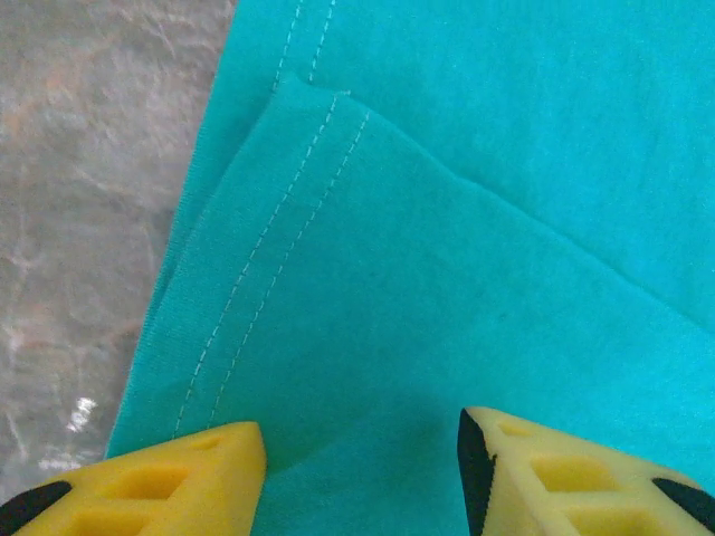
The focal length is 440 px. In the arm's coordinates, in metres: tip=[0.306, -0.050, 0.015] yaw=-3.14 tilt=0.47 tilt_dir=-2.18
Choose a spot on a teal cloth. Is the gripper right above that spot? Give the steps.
Teal cloth: at (445, 211)
Spot straight below the gripper: (355, 428)
Error right in the picture ≈ 0.019 m
Error up in the picture ≈ 0.047 m
Picture right, in the arm's axes = (cos(yaw), sin(yaw)) = (cos(-3.14), sin(-3.14)) = (-1.000, -0.002)
Picture up, in the arm's axes = (-sin(yaw), cos(yaw)) = (0.002, -1.000)
Move = error right × picture right + error up × picture up = 0.019 × (-1.000, -0.002) + 0.047 × (0.002, -1.000) = (-0.019, -0.047) m
New position = tip + move = (0.306, -0.050) + (-0.019, -0.047) = (0.287, -0.097) m
Distance to move = √((-0.019)² + (-0.047)²) = 0.051 m
Lined up (within 0.02 m)? 0.051 ≥ 0.02, so no
